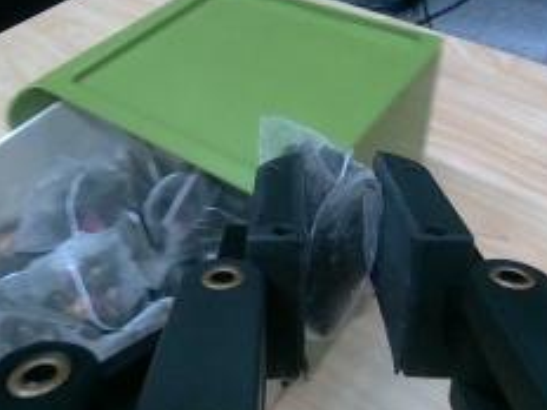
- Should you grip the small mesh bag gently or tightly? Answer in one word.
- Gently
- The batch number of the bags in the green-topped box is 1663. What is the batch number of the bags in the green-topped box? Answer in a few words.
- Batch number 1663.
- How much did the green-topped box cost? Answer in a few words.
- Can't tell from the photo.
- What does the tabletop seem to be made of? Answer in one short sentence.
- It seems to be made of light wood or a wood-look laminate.
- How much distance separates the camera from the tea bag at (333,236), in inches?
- 3.8 in
